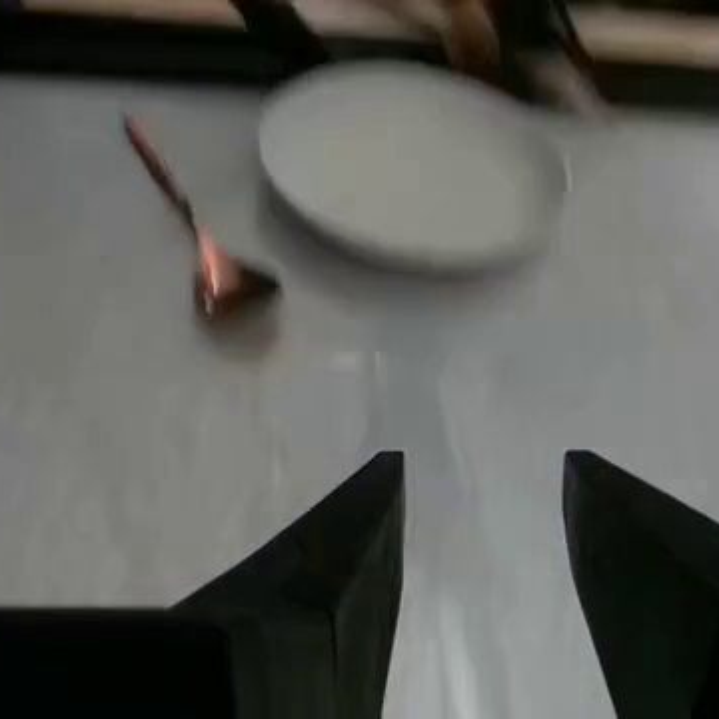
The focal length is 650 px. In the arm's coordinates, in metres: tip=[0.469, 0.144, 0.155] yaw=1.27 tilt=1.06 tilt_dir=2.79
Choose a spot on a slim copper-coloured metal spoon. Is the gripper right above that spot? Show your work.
Slim copper-coloured metal spoon: pixel (230, 286)
Where the gripper would land: (414, 697)
Error right in the picture ≈ -0.095 m
Error up in the picture ≈ 0.177 m
Picture right, in the arm's axes = (cos(yaw), sin(yaw)) = (cos(1.27), sin(1.27)) = (0.296, 0.955)
Picture up, in the arm's axes = (-sin(yaw), cos(yaw)) = (-0.955, 0.296)
Move = error right × picture right + error up × picture up = -0.095 × (0.296, 0.955) + 0.177 × (-0.955, 0.296) = (-0.197, -0.038) m
New position = tip + move = (0.469, 0.144) + (-0.197, -0.038) = (0.272, 0.106) m
Length of the move = √((-0.197)² + (-0.038)²) = 0.201 m
Lined up (within 0.02 m)? 0.201 ≥ 0.02, so no
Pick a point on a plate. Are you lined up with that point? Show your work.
Plate: pixel (408, 158)
Where the gripper would land: (414, 697)
Error right in the picture ≈ -0.007 m
Error up in the picture ≈ 0.324 m
Picture right, in the arm's axes = (cos(yaw), sin(yaw)) = (cos(1.27), sin(1.27)) = (0.296, 0.955)
Picture up, in the arm's axes = (-sin(yaw), cos(yaw)) = (-0.955, 0.296)
Move = error right × picture right + error up × picture up = -0.007 × (0.296, 0.955) + 0.324 × (-0.955, 0.296) = (-0.311, 0.089) m
New position = tip + move = (0.469, 0.144) + (-0.311, 0.089) = (0.158, 0.233) m
Length of the move = √((-0.311)² + 0.089²) = 0.323 m
Lined up (within 0.02 m)? 0.323 ≥ 0.02, so no
